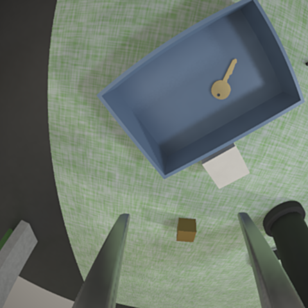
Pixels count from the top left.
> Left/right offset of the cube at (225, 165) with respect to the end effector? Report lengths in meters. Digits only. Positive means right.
0.056
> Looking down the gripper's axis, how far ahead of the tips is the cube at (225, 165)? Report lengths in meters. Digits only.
0.100
